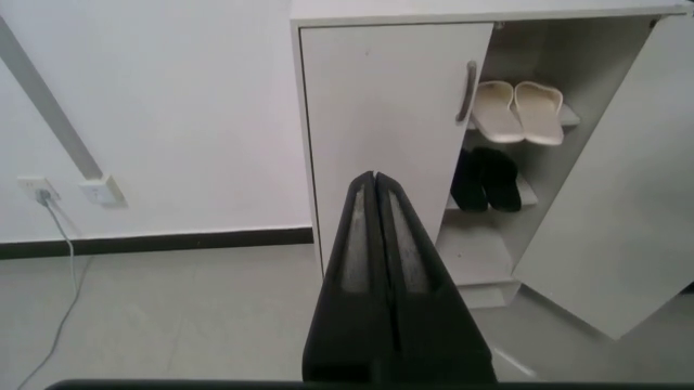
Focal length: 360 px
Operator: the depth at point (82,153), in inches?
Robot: 32.9 in
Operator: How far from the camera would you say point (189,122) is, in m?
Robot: 0.809 m
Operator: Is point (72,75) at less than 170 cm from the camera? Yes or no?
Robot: yes
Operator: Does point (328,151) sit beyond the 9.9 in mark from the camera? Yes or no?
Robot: yes
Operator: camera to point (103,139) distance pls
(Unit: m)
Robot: 0.821 m
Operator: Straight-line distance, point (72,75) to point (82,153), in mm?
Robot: 198 mm
